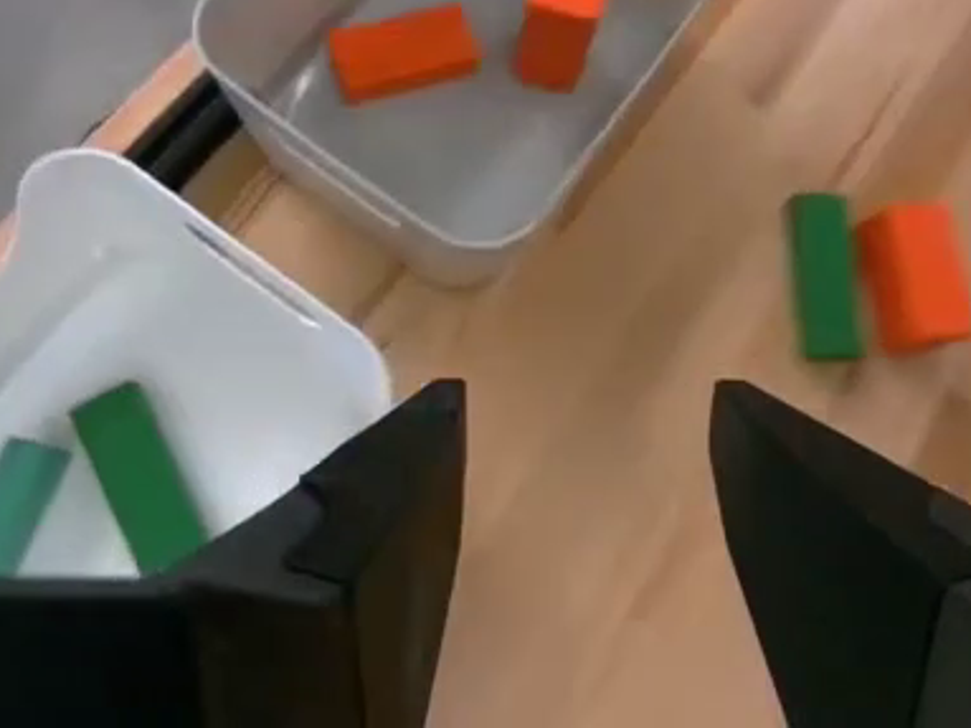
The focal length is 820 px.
If the green block near (112, 419) were turned to face the green bar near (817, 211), would it be facing to the left or right in the photo? Answer: right
To lose sight of the green bar as quickly as possible by panning, which way should the camera go, right or left? Answer: left
Suppose a camera move to centre the green block near (112, 419) is too large. Which side of centre will the green block near (112, 419) end up on, left or right? Answer: right
